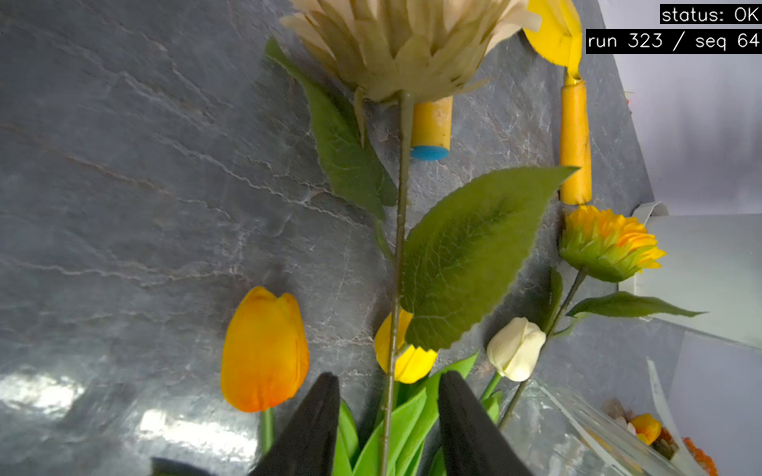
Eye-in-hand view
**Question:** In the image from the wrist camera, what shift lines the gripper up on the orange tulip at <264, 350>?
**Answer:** 4.7cm to the left and 0.3cm up, roughly.

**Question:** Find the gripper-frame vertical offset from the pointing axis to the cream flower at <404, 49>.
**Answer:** That's 9.9cm up, gripper frame.

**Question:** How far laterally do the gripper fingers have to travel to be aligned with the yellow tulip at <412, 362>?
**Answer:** Estimate: 1.5cm to the right.

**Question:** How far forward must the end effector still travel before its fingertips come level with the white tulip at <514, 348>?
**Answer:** About 8.1cm, forward only.

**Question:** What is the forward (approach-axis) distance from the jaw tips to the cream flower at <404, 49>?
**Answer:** 4.2cm ahead.

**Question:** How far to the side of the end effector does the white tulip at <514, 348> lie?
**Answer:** 9.8cm to the right to line up with the white tulip at <514, 348>.

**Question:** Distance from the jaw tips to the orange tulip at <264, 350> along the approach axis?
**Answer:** That'd be 1.2cm.

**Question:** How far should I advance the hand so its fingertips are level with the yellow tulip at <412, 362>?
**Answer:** 3.5cm forward.

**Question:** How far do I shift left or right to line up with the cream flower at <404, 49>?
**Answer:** 0.7cm to the right to line up with the cream flower at <404, 49>.

